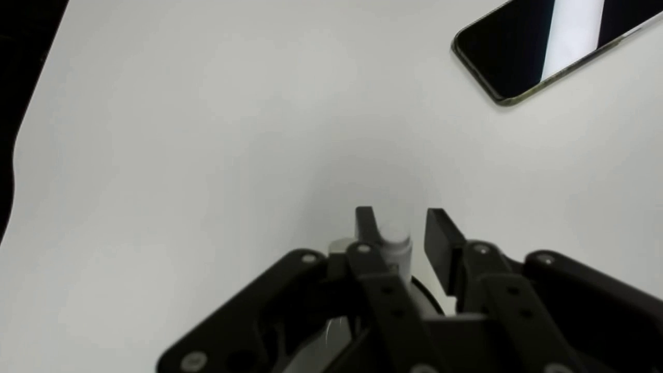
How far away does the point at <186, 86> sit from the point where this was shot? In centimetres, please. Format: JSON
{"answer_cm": 35.8}

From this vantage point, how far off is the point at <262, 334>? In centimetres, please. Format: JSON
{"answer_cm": 9.3}

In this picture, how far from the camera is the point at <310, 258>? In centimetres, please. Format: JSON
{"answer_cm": 12.1}

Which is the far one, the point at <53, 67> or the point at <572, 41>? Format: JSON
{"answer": "point at <53, 67>"}

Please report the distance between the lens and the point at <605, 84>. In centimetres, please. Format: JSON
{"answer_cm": 27.6}

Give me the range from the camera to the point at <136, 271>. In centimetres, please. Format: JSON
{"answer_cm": 31.9}

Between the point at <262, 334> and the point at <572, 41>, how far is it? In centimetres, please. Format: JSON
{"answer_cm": 31.0}

